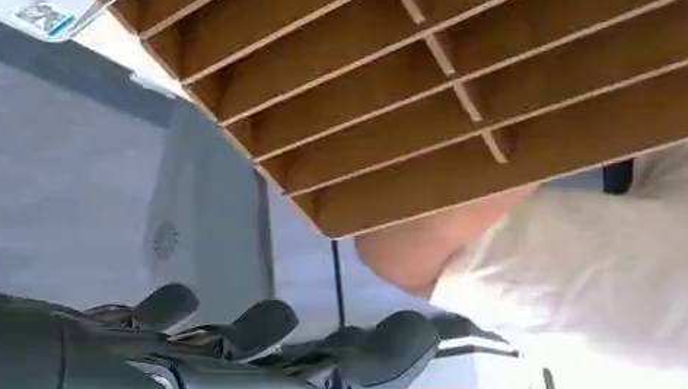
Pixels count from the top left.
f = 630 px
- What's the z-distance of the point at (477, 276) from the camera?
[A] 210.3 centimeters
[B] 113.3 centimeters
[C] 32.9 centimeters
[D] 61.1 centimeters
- [D] 61.1 centimeters
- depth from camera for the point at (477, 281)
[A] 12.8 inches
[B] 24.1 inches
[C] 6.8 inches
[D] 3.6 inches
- [B] 24.1 inches
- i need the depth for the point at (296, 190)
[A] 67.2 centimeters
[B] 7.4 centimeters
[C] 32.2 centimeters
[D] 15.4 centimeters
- [C] 32.2 centimeters
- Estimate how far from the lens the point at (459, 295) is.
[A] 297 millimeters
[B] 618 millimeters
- [B] 618 millimeters
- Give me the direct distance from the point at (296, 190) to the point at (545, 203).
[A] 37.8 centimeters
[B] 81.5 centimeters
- [A] 37.8 centimeters
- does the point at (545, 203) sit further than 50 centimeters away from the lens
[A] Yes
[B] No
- [A] Yes
